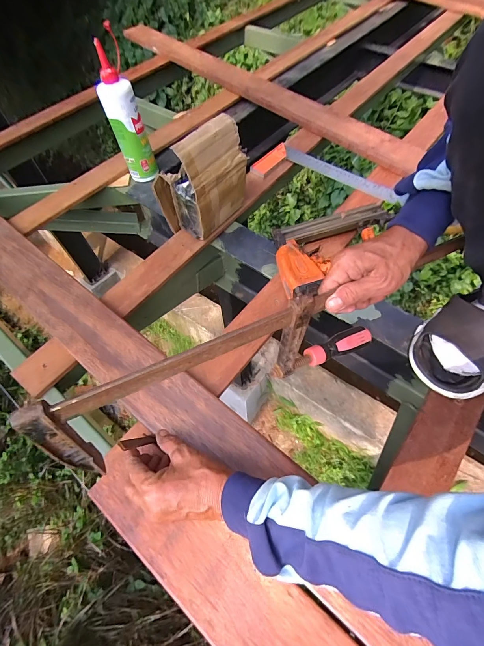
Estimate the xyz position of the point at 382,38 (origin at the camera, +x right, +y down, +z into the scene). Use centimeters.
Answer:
(56.8, -115.1, 122.3)

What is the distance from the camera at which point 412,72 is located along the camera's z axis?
106.9 centimetres

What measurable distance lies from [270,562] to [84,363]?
345 mm

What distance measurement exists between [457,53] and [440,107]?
1526 millimetres

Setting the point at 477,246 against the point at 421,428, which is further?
the point at 421,428

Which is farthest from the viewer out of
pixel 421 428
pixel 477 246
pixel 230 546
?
pixel 421 428

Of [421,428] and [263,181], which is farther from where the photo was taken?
[263,181]

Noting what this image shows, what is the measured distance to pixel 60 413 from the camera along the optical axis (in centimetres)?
22.7

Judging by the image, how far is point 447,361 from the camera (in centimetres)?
40.7

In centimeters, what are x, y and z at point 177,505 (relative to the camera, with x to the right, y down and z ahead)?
(-6.1, 17.3, 28.6)

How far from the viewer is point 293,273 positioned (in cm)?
46.3

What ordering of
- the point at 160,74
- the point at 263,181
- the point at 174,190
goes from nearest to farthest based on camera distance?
the point at 174,190 < the point at 263,181 < the point at 160,74

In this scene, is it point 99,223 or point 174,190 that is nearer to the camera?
point 174,190

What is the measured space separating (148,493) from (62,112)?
40.53 inches

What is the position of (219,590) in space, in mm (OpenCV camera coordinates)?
(-23, 272, 306)

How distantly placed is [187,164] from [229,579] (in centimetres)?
52.8

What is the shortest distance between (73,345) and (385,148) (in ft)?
2.452

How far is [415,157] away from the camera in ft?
2.106

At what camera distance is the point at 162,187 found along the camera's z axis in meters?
0.513

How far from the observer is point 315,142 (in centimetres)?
74.6

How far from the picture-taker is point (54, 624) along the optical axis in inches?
68.65

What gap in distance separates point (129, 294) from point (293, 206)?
91.28 inches

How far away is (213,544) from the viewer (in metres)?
0.327
